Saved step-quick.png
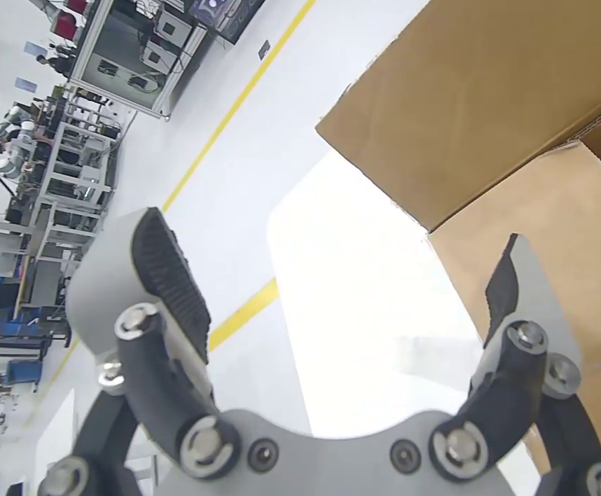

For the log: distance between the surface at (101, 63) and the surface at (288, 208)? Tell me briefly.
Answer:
Roughly 3.34 m.
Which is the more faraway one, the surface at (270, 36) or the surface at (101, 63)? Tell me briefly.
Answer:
The surface at (101, 63) is further away.
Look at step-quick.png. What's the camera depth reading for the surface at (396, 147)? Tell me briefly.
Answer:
0.22 m.
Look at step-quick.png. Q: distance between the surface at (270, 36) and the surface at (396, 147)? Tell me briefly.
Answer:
It comes to 2.39 m.
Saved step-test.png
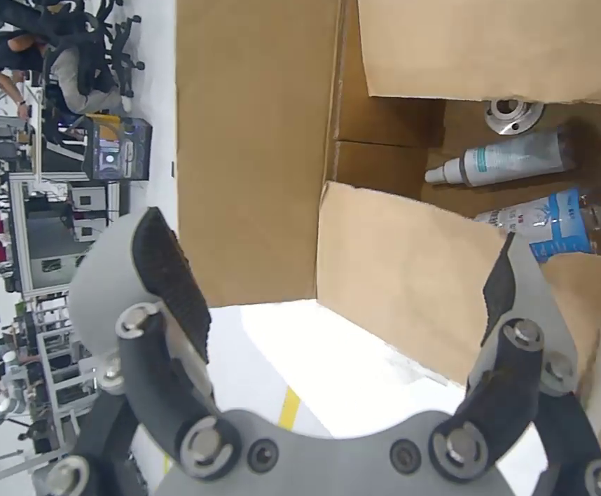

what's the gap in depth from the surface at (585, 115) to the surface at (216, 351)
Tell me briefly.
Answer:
The surface at (216, 351) is farther by 2.09 m.
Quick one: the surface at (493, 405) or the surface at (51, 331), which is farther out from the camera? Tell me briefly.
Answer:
It's the surface at (51, 331).
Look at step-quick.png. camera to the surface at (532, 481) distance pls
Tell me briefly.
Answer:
0.30 m.
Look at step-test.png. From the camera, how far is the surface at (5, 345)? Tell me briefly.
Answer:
Looks like 4.92 m.
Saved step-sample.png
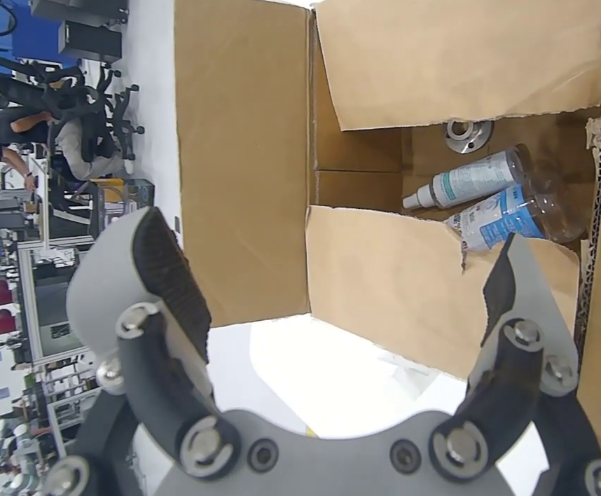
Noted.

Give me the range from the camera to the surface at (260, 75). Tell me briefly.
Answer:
Around 0.30 m.
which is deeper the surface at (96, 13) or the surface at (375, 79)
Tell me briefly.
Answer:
It's the surface at (96, 13).
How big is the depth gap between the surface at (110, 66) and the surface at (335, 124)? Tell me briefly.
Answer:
Roughly 3.06 m.
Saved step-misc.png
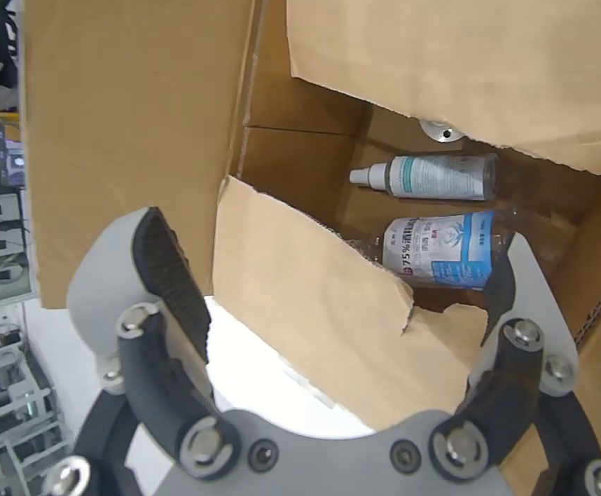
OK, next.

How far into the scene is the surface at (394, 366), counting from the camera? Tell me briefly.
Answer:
Around 0.20 m.
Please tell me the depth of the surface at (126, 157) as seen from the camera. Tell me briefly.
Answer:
Looks like 0.22 m.
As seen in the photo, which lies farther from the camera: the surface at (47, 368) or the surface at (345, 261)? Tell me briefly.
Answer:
It's the surface at (47, 368).
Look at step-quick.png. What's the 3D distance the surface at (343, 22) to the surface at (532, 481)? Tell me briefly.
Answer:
Approximately 1.90 m.
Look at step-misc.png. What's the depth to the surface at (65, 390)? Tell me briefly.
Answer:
Its depth is about 3.94 m.
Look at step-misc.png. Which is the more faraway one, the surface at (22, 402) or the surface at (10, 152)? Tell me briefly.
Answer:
The surface at (22, 402) is the more distant one.
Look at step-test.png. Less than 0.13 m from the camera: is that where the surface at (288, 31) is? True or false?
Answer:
false
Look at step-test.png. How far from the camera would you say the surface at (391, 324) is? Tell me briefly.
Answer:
Somewhere near 0.26 m.
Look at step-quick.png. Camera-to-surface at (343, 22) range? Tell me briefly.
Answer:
It's roughly 1.61 m from the lens.
